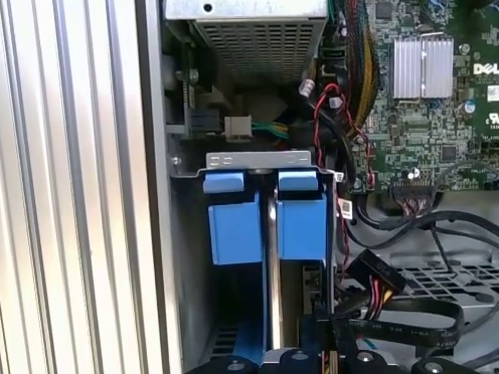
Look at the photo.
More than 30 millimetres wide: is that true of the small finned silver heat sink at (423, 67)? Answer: yep
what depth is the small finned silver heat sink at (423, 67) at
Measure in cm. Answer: 29.3 centimetres
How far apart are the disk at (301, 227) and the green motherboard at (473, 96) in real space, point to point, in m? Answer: 0.210 metres
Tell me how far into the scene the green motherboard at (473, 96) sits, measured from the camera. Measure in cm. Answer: 30.3 centimetres
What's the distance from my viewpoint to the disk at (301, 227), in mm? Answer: 173 millimetres
